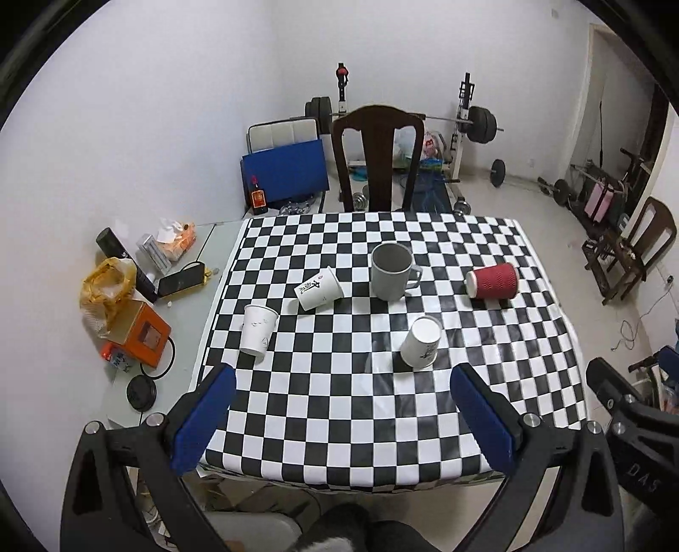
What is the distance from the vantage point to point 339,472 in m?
0.352

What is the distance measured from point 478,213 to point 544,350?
173.8cm

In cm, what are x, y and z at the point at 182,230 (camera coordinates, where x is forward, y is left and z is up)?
(69.7, 50.1, 18.2)

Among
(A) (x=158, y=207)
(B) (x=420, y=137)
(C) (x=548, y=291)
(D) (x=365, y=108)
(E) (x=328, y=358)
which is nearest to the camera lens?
(E) (x=328, y=358)

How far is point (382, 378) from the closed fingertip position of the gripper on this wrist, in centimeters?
35.6

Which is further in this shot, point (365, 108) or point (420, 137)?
point (420, 137)

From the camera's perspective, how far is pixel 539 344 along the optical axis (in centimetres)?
45.2

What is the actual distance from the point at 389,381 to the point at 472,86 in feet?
7.130

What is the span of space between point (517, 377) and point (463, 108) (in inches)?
79.77

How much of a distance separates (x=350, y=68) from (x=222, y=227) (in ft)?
5.902

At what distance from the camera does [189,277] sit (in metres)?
0.623

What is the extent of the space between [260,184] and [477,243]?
109.8 cm

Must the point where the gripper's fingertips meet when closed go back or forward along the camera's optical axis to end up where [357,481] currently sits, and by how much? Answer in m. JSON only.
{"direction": "forward", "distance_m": 0.212}

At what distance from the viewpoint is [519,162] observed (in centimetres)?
201.2

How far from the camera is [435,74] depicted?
1504 millimetres

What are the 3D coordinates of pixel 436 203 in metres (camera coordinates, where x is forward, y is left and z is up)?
(1.714, -0.677, 0.608)

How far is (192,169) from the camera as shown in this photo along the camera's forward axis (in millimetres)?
799

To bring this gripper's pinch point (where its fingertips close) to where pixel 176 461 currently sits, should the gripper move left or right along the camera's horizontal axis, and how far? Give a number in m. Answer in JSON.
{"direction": "left", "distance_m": 0.051}

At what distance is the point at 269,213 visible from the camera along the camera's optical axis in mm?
1281

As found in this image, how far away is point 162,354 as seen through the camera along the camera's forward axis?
506mm

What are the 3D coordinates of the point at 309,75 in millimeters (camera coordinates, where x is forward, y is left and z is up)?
(1598, 264, 1734)

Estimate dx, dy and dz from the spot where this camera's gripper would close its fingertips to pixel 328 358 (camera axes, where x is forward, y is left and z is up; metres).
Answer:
(0.355, 0.024, -0.100)

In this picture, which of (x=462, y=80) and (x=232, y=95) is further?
(x=462, y=80)

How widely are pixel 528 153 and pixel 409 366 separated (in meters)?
2.774

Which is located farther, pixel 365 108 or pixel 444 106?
pixel 444 106

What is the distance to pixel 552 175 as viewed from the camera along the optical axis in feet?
6.592

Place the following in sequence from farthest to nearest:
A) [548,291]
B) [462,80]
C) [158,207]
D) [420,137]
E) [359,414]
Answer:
[462,80], [420,137], [158,207], [548,291], [359,414]
